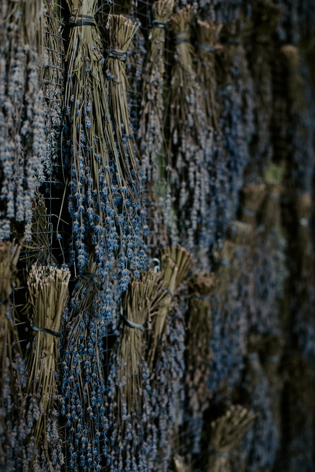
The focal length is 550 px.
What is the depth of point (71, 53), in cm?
80.3
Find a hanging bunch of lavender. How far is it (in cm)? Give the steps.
Pixel: (234, 118)
Edge pixels: (221, 235), (240, 16)
Size in the image = sqrt((240 - 221)**2 + (235 - 16)**2) = 220 px
True size ~ 43.0 cm
Depth = focal length * true size / size in the image = 550 * 43.0 / 220 = 107.5 cm
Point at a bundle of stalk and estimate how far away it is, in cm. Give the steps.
Pixel: (197, 353)
Edge pixels: (195, 452), (199, 273)
Size in the image = sqrt((199 - 195)**2 + (452 - 273)**2) = 179 px
True size ~ 32.3 cm
Depth = focal length * true size / size in the image = 550 * 32.3 / 179 = 99.2 cm
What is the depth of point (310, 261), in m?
1.33
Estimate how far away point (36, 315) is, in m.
0.77
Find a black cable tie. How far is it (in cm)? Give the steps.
Pixel: (45, 330)
Edge pixels: (30, 324), (61, 335)
Size in the image = sqrt((61 - 30)**2 + (335 - 324)**2) = 33 px
True size ~ 4.6 cm
Depth = focal length * true size / size in the image = 550 * 4.6 / 33 = 76.7 cm
